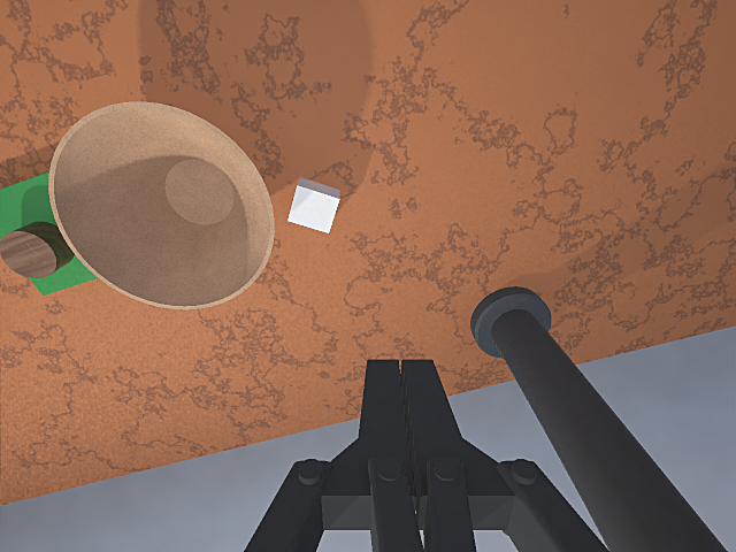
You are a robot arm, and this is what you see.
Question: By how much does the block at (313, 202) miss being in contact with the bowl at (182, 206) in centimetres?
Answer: 2.7cm

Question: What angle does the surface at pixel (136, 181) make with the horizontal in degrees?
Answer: 55°

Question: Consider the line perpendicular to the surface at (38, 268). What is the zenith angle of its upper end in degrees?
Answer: 0°

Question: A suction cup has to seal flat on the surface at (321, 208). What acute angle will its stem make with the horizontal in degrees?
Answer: 90°

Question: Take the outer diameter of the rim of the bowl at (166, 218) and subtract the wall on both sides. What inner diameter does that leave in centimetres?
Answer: 15.9cm

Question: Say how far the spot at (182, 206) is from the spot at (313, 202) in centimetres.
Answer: 13.3cm

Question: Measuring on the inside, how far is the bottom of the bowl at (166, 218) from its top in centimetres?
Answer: 7.8cm

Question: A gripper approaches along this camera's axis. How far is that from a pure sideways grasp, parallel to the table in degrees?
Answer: 63°

